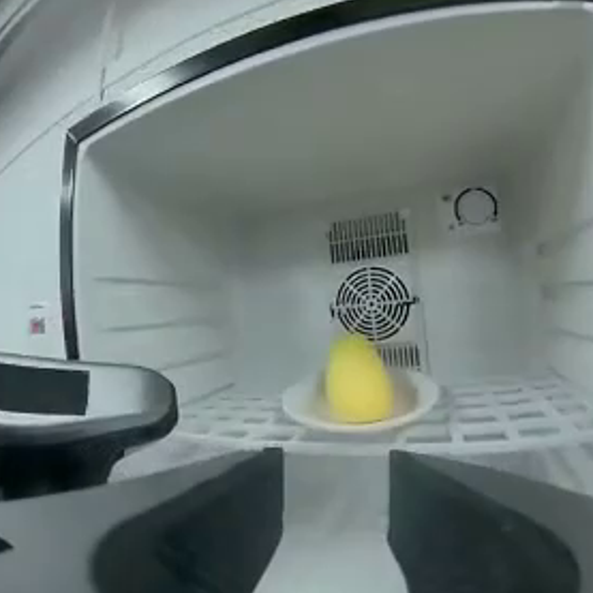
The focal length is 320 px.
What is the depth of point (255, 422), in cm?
24.1
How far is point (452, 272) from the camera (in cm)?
33.0
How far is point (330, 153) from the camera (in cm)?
27.2
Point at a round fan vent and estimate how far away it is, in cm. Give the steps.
Pixel: (373, 307)
Opposite edges: (340, 284), (406, 320)
Apparent span = √((406 - 340)² + (320 - 284)²) = 75 px
Real span ≈ 8.2 cm
Depth = focal length × real span / apparent span = 320 × 8.2 / 75 = 35.0 cm
